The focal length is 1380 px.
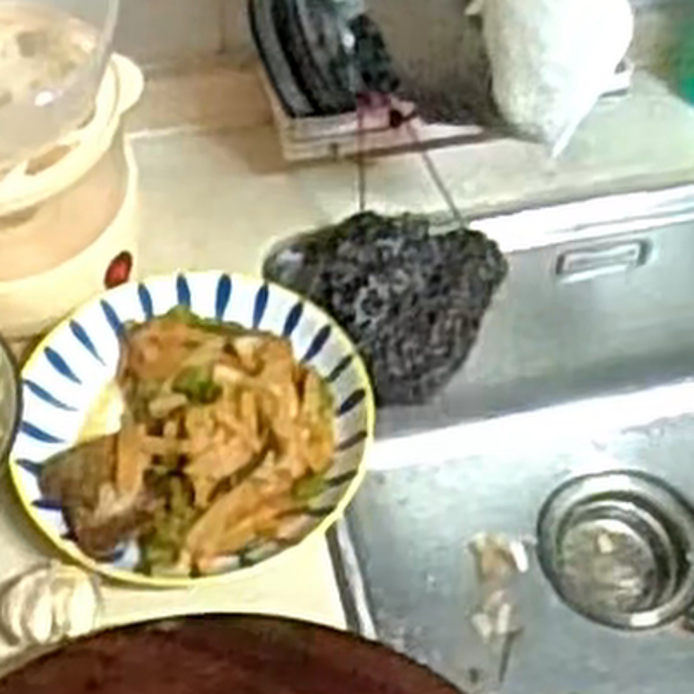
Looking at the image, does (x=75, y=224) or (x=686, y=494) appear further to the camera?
(x=686, y=494)

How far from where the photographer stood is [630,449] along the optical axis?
0.954 meters

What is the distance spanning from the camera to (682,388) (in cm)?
98.3

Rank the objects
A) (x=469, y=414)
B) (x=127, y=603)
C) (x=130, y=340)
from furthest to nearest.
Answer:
1. (x=469, y=414)
2. (x=130, y=340)
3. (x=127, y=603)

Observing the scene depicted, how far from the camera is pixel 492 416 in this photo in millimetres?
963

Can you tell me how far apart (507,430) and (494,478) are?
0.046 meters

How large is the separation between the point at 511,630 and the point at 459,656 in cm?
3.8

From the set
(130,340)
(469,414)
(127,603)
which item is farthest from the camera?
(469,414)

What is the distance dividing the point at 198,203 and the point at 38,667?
0.965 ft

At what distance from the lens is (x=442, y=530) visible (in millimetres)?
906

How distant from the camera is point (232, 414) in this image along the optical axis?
662 millimetres

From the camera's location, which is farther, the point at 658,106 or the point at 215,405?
the point at 658,106

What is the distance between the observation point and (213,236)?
0.782 meters

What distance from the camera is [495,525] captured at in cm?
91.2

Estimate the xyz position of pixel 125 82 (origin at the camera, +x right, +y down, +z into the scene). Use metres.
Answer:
(-0.111, -0.132, 0.683)

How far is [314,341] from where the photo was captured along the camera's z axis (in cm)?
71.9

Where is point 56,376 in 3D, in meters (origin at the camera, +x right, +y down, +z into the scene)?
(-0.147, 0.014, 0.704)

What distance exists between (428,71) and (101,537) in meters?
0.275

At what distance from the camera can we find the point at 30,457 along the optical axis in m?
0.678

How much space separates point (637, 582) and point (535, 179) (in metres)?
0.298

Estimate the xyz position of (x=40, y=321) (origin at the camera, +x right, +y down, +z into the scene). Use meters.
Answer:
(-0.155, -0.013, 0.702)

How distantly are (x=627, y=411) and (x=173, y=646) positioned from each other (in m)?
0.467

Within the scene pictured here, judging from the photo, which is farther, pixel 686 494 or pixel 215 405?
pixel 686 494
